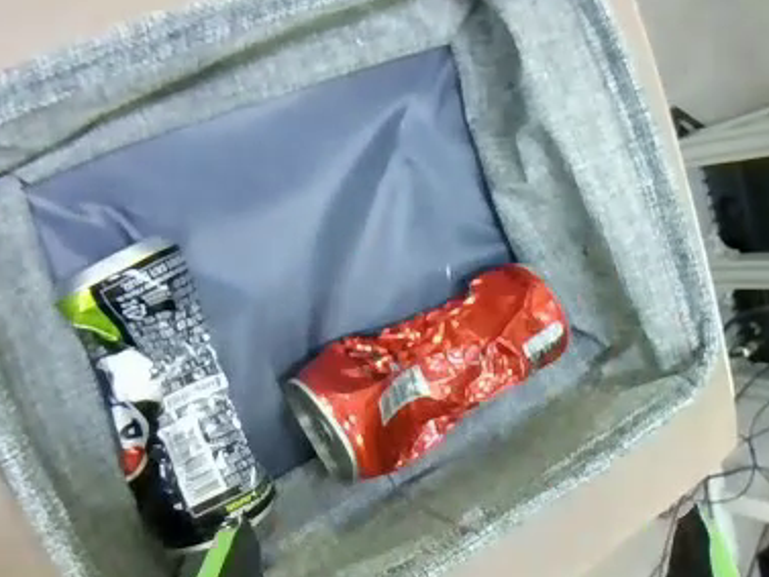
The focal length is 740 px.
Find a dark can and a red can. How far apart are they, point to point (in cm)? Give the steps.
Dark can: at (172, 394), depth ≈ 25.8 cm
Red can: at (429, 370), depth ≈ 30.8 cm
Difference in the image plane ≈ 9.4 cm
Depth difference = 30.8 − 25.8 = 5.0 cm
Total distance = √(difference in the image plane² + depth difference²) = √(9.4² + 5.0²) = 10.6 cm
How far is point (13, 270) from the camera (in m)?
0.254
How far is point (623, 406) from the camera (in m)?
0.336
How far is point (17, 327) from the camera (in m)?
0.256
